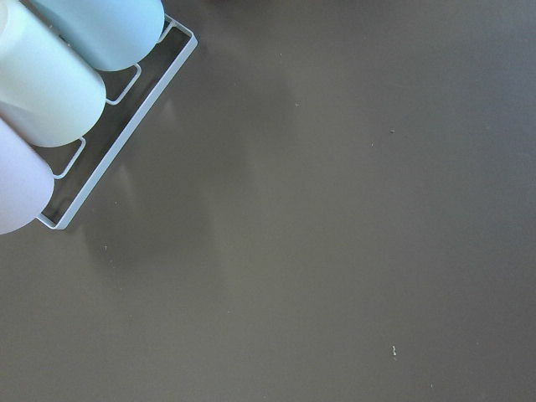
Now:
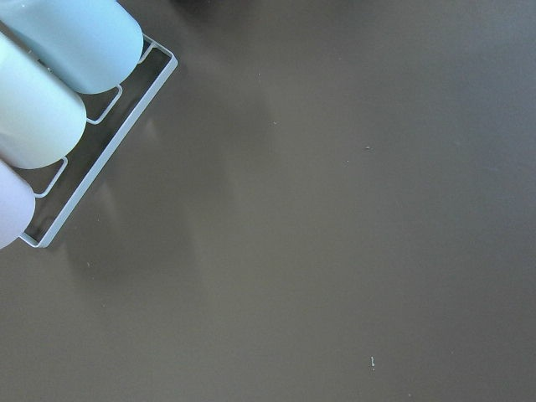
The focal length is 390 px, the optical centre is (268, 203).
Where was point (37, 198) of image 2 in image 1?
[56, 180]
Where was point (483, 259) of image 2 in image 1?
[512, 248]
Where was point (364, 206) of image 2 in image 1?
[388, 192]
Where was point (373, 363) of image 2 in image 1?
[394, 353]
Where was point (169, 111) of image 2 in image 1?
[188, 92]
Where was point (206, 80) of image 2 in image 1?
[226, 61]
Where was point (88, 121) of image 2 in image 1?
[107, 101]
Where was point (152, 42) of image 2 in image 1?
[172, 21]
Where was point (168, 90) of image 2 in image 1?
[188, 71]
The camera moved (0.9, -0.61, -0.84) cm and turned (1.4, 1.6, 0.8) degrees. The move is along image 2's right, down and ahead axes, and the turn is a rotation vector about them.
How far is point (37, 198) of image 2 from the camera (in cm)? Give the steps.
In image 1: (56, 180)
Lens distortion: small
Without the rotation = (56, 180) rotated by (-1.4, -1.6, -0.8) degrees = (42, 192)
Parallax in y = 192 - 198 = -6 px, too small to triangulate
Estimated depth ≈ 37.4 cm
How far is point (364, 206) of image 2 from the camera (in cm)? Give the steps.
In image 1: (388, 192)
Lens distortion: small
Without the rotation = (388, 192) rotated by (-1.4, -1.6, -0.8) degrees = (376, 200)
Parallax in x = 376 - 364 = 12 px
Pixels from centre = 376 - 268 = 108 px
Depth = (focal length * move right - pixels from centre * move ahead) / parallax = (390 * 0.9 - 108 * (-0.84)) / 12 = (351 - (-90.72)) / 12 = 441.72 / 12 = 36.8 cm
